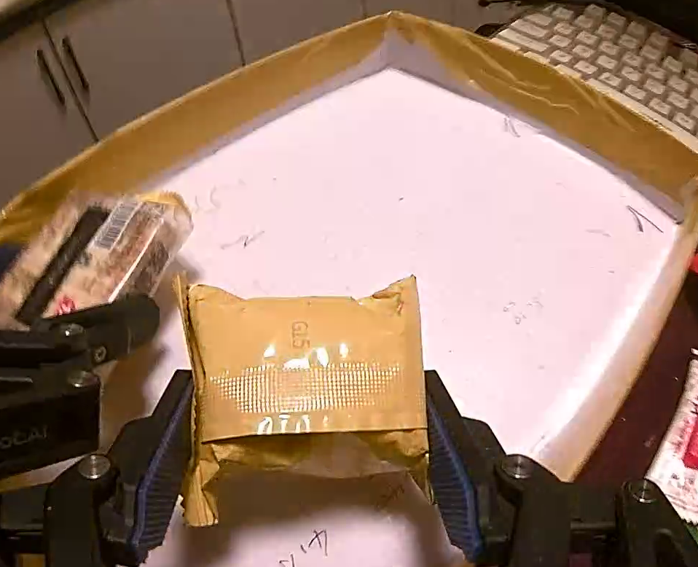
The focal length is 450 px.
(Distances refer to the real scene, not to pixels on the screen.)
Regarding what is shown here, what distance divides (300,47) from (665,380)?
0.824 feet

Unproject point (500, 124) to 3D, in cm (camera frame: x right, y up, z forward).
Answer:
(8.7, 8.7, 23.1)

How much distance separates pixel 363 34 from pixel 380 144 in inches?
3.66

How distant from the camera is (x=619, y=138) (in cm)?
18.9

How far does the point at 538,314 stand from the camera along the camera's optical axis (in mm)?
159

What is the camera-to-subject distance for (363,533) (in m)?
0.117

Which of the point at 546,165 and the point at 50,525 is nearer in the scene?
the point at 50,525

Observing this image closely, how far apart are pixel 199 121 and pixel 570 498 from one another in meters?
0.232

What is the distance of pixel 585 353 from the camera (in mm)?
148

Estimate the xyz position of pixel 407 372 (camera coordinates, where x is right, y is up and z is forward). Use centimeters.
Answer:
(1.5, -2.2, 10.9)

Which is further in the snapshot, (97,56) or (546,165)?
(97,56)

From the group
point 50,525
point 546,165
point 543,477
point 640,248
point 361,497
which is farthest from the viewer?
point 546,165

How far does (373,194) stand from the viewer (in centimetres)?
20.2

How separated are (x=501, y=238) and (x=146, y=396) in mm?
154

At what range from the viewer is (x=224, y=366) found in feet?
0.349

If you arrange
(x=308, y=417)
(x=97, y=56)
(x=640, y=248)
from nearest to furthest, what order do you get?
1. (x=308, y=417)
2. (x=640, y=248)
3. (x=97, y=56)

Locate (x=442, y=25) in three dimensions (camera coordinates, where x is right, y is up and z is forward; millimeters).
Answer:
(59, 151, 231)

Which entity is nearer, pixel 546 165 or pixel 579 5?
pixel 546 165

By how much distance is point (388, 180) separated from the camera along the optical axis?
8.16 inches

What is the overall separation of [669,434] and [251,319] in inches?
5.86

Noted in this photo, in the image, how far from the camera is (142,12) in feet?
2.263

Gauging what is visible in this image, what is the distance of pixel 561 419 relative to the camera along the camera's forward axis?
0.134 meters

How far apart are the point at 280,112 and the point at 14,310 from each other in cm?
17.9
